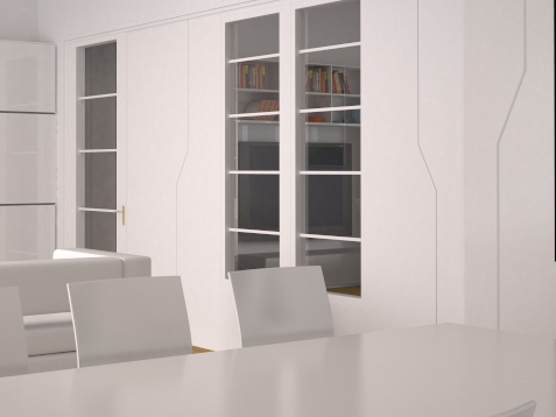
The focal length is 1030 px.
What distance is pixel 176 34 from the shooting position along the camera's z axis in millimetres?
7837

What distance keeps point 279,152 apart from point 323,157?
44cm

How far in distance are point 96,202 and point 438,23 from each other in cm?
453

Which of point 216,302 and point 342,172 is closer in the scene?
point 342,172

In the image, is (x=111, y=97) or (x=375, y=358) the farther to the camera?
(x=111, y=97)

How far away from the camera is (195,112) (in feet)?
25.2

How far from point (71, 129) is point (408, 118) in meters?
4.00

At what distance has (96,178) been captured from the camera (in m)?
9.46

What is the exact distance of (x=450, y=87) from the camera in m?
5.83

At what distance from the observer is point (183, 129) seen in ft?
25.6

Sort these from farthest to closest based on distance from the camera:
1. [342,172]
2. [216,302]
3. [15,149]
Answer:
[15,149] → [216,302] → [342,172]

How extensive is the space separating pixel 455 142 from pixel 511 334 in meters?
2.11

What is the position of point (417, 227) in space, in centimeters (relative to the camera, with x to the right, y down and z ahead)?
(79, 11, 604)

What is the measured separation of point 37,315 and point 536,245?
8.57ft

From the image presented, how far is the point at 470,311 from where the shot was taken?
557cm

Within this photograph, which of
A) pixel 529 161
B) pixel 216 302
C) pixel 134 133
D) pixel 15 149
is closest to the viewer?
pixel 529 161

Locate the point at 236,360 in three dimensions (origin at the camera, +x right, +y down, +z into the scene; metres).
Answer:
(-0.13, 0.48, 3.27)

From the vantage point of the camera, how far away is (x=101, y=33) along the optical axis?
28.4ft

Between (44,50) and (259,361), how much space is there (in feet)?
21.7

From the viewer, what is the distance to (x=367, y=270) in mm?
6358

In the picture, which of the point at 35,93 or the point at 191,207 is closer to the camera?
the point at 191,207

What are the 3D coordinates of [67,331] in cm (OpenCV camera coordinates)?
(-107, 63, 522)

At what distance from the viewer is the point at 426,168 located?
19.6 feet
